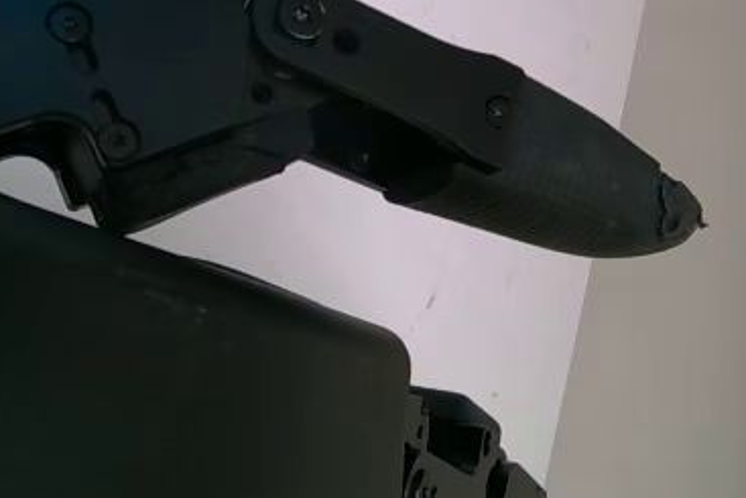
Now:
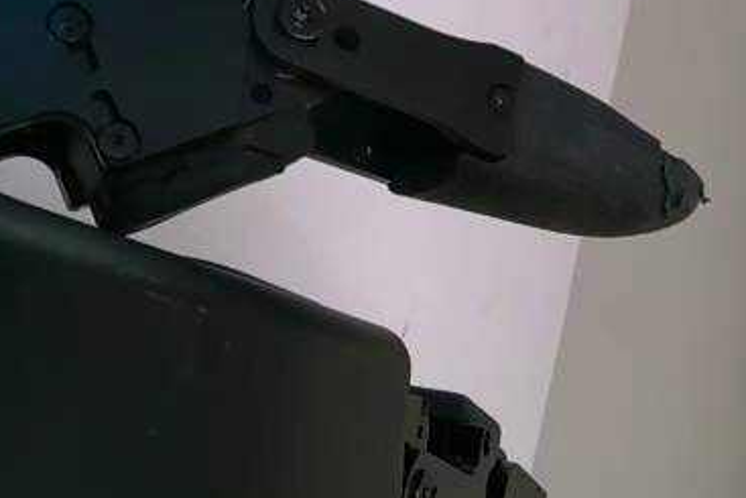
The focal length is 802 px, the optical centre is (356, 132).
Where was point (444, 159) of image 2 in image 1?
on the gripper
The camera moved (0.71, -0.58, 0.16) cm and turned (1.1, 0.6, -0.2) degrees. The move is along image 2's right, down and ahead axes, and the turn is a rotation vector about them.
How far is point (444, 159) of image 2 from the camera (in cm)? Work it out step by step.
Same point in image 1: it moves with the camera, so can't triangulate
Depth by eye ~ 9.5 cm
